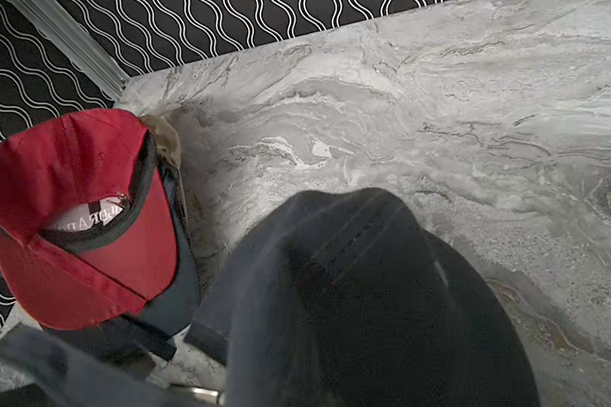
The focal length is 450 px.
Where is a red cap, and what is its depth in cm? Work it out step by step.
Location: (79, 160)
Endpoints: (25, 131), (144, 305)
Size in pixels = sqrt((144 - 25)^2 + (305 - 131)^2) = 211 px
Actual size: about 22.4 cm
Distance = focal length * actual size / size in pixels = 450 * 22.4 / 211 = 47.8 cm
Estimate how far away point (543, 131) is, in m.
0.46
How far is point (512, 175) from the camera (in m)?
0.45
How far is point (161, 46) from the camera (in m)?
0.84
